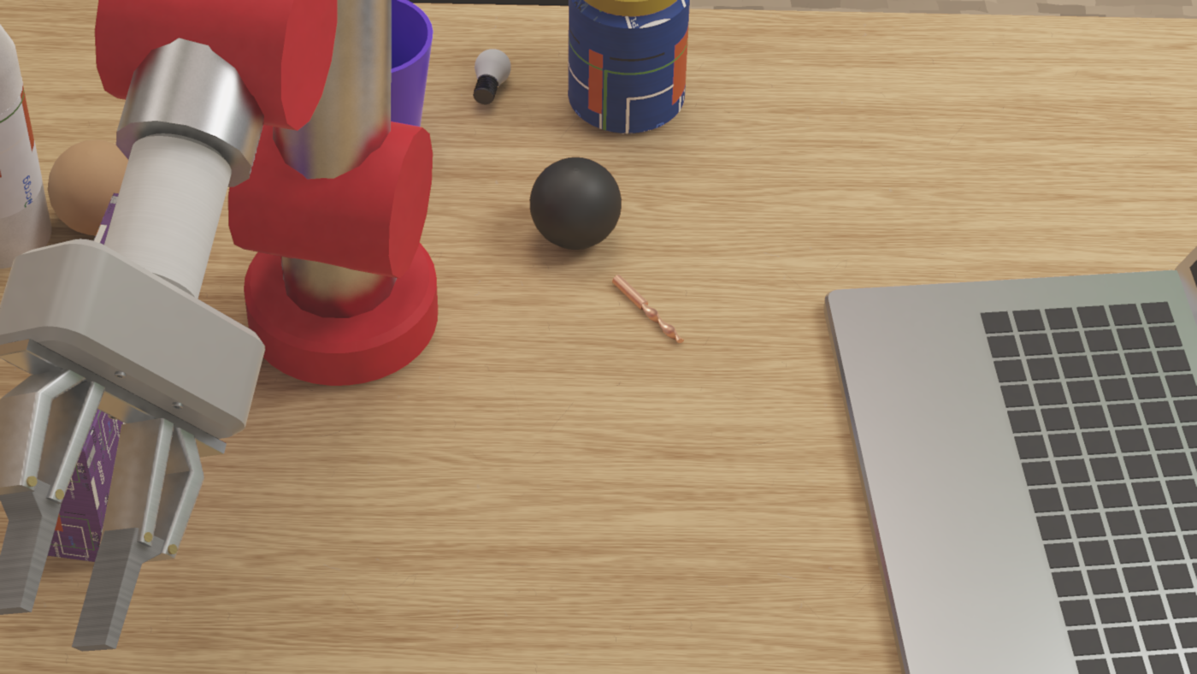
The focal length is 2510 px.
the spot at pixel <60, 102> distance from viewpoint: 1.59 meters
the laptop at <1029, 468> distance from viewpoint: 1.38 meters
estimated depth of the ball at <575, 203>: 1.47 meters
